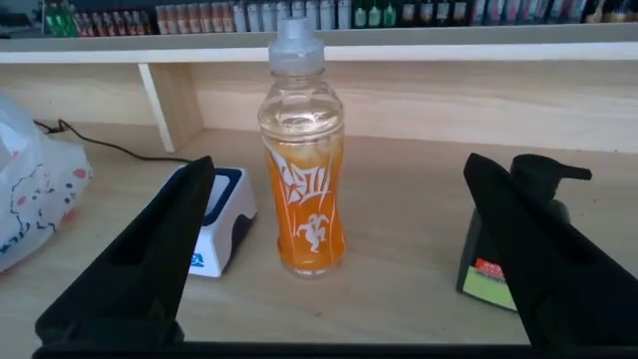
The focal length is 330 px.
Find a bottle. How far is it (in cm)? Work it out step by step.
Pixel: (300, 116)
Edges: (266, 150), (342, 145)
Size in the image = sqrt((342 - 266)^2 + (150 - 145)^2) = 76 px
Real size: about 6.3 cm
Distance from the camera = focal length * real size / size in the image = 330 * 6.3 / 76 = 27.4 cm
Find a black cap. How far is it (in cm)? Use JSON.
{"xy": [536, 171], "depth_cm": 24.2}
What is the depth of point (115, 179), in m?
0.524
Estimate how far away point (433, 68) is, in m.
0.509
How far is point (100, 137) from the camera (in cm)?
67.2
